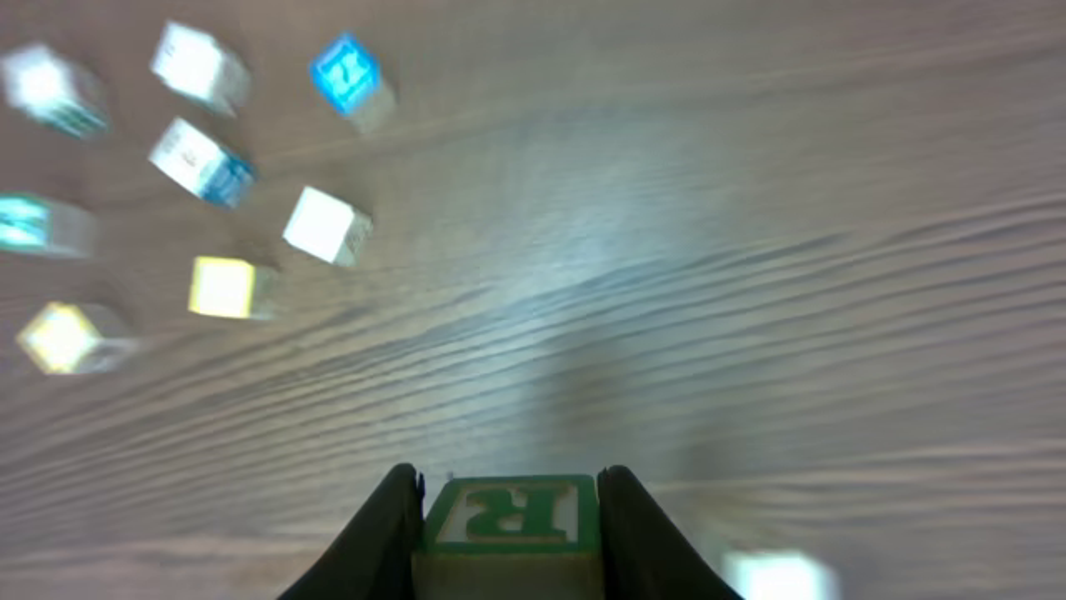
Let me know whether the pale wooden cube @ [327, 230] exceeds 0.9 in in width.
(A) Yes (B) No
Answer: A
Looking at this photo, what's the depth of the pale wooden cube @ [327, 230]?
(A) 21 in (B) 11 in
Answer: B
